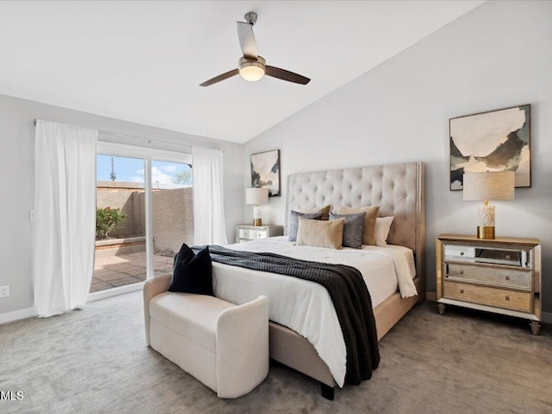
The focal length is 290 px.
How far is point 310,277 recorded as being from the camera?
1.93m

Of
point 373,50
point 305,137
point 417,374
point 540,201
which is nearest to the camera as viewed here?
point 417,374

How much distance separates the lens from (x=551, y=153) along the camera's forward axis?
2.89 meters

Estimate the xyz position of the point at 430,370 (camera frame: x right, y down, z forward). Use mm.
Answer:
(1107, 1180, 2105)

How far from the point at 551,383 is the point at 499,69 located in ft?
9.60

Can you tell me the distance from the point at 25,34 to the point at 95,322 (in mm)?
2793

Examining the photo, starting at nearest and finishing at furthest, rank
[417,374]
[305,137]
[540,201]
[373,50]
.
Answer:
[417,374] → [540,201] → [373,50] → [305,137]

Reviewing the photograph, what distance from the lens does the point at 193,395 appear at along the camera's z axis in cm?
183

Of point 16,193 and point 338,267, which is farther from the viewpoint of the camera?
point 16,193

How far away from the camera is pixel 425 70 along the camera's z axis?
3581mm

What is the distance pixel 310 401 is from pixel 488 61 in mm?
3750

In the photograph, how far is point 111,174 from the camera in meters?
3.94

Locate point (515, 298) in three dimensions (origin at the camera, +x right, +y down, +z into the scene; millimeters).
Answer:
(2202, 840, 2727)

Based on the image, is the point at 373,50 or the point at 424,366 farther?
the point at 373,50

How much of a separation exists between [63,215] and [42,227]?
0.24 metres

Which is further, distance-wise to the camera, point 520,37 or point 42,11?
point 520,37

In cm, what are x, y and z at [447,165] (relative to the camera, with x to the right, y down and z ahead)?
(201, -49, 345)

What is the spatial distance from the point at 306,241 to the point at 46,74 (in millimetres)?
3273

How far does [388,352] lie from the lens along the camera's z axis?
2364 millimetres

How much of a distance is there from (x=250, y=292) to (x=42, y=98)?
10.7 ft

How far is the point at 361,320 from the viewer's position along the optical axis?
199 cm

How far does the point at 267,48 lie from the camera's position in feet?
10.6

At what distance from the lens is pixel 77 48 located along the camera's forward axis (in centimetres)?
260
